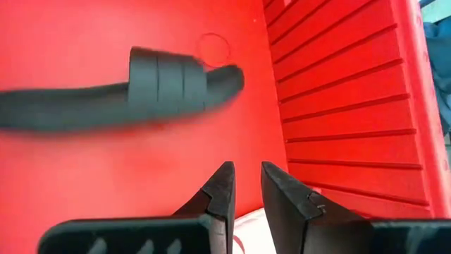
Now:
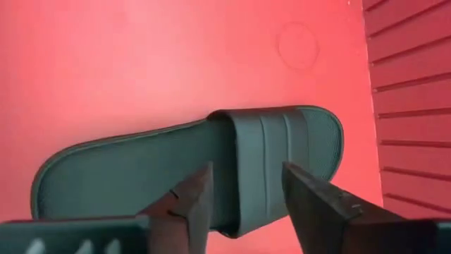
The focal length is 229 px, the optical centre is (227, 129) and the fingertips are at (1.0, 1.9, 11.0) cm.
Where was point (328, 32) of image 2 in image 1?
[238, 40]
